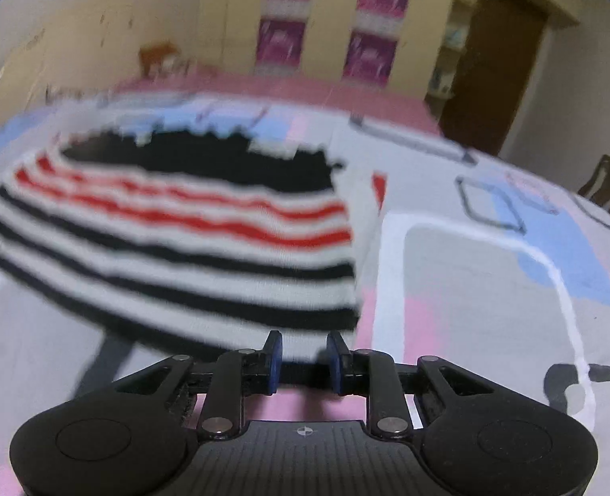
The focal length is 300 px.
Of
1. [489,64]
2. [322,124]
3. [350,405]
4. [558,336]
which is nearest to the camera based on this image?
[350,405]

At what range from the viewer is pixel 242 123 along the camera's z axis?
438mm

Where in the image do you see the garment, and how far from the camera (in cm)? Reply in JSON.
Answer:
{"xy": [177, 238], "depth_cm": 22.3}

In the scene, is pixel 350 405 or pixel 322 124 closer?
pixel 350 405

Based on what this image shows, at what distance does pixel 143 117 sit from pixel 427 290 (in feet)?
1.676

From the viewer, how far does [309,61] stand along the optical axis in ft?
7.218

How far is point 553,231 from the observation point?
14.34 inches

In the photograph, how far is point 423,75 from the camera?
2135 millimetres

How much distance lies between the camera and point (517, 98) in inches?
93.44

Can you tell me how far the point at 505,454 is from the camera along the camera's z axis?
0.124 feet

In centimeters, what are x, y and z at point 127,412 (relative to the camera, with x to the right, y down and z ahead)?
(-4.1, 3.7, 5.2)

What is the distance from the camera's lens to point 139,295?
18.8 centimetres

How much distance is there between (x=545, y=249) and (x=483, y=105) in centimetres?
313.2

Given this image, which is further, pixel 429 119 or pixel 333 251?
pixel 429 119

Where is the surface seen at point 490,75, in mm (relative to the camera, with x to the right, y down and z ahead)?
(1909, -1840, 2284)

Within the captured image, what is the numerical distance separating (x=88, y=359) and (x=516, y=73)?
3.708 m

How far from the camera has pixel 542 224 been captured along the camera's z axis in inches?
14.68

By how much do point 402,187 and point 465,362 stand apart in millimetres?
232
